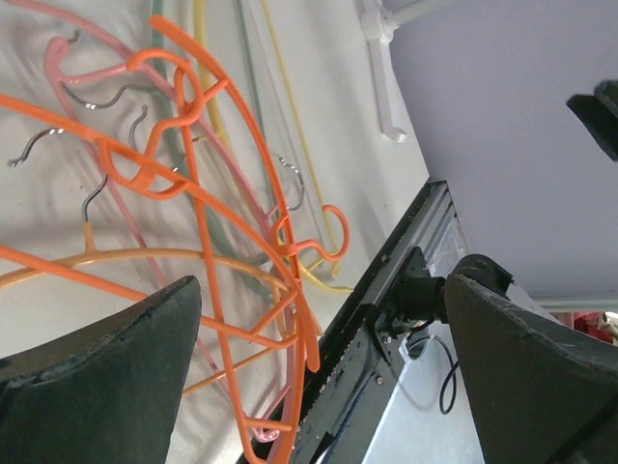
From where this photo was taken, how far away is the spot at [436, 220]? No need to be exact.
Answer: About 76 centimetres
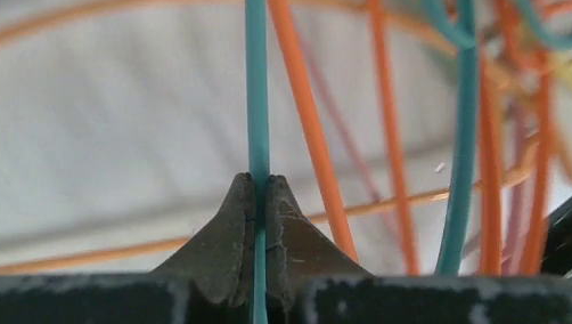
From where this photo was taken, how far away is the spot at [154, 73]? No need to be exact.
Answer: About 23 centimetres
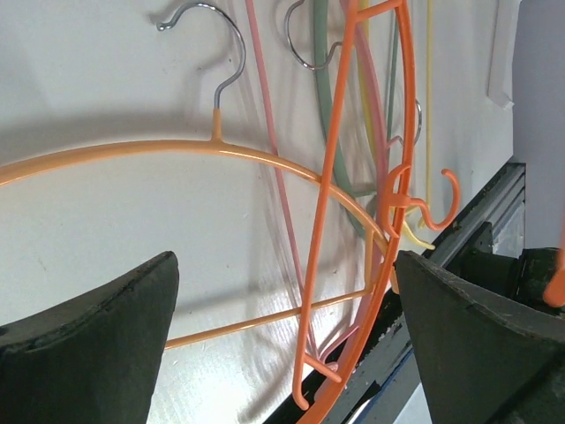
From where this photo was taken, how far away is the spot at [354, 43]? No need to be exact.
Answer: About 29 centimetres
